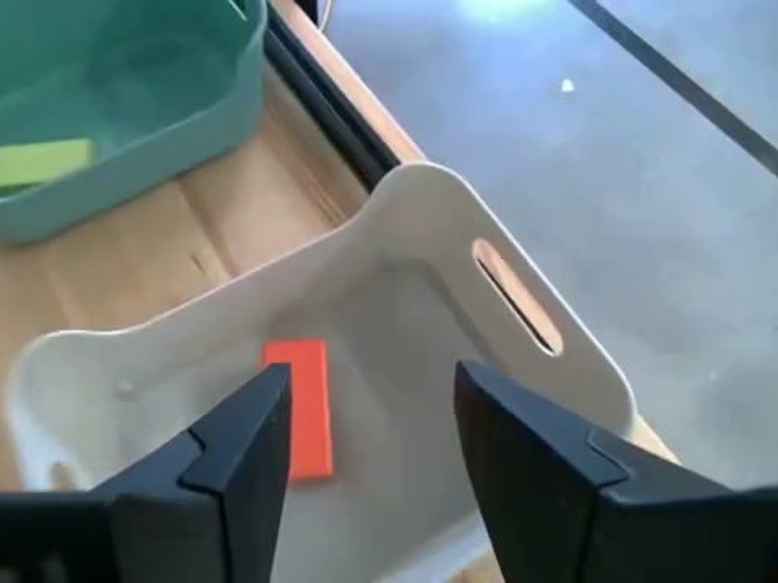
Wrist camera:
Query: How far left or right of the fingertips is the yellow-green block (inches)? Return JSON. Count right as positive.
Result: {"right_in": -7.6}
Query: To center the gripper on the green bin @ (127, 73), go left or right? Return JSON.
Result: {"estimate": "left"}
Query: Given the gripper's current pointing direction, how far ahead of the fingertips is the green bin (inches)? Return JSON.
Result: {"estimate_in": 11.6}
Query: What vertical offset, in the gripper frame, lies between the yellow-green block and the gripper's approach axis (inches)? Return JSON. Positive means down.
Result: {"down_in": -0.8}
